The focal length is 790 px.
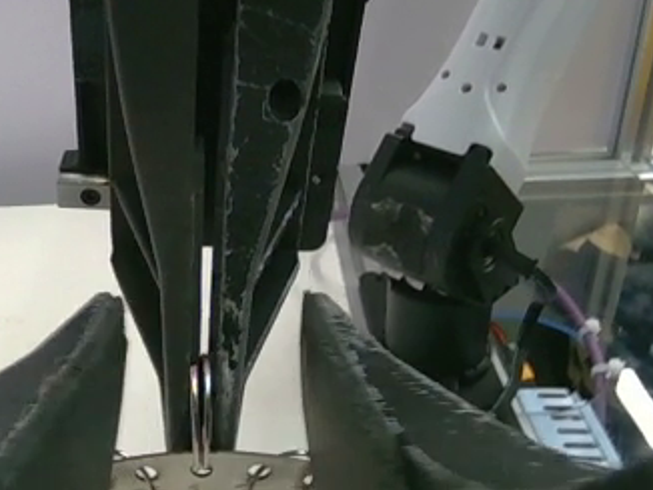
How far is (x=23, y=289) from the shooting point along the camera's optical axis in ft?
1.891

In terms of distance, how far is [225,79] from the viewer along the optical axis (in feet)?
0.551

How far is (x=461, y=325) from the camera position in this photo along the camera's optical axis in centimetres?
46.5

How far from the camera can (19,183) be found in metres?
0.735

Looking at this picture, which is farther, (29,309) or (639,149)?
(639,149)

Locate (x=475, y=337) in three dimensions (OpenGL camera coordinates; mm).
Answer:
(85, -53, -475)

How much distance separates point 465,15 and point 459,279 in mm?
379

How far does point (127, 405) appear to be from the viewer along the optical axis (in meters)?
0.474

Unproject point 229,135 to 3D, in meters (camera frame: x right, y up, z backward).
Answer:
(-0.021, 0.024, -0.166)

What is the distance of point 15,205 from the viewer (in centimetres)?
74.5

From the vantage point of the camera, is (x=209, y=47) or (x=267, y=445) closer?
(x=209, y=47)

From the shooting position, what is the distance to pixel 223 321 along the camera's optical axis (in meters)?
0.162

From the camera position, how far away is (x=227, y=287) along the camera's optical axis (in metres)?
0.163

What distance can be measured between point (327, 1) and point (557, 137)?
0.659 meters

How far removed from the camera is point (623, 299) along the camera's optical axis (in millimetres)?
605

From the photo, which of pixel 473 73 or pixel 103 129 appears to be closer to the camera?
pixel 103 129

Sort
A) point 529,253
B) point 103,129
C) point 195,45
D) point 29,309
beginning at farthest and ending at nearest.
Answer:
point 529,253
point 29,309
point 103,129
point 195,45

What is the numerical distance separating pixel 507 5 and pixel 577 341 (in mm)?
230

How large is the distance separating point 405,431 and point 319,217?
0.141 meters

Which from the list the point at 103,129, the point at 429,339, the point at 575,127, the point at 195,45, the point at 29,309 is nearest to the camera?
the point at 195,45

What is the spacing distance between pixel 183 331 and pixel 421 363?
1.093 ft

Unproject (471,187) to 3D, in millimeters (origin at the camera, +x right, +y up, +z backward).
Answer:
(73, 30, -414)

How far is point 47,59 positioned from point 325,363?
0.650 m
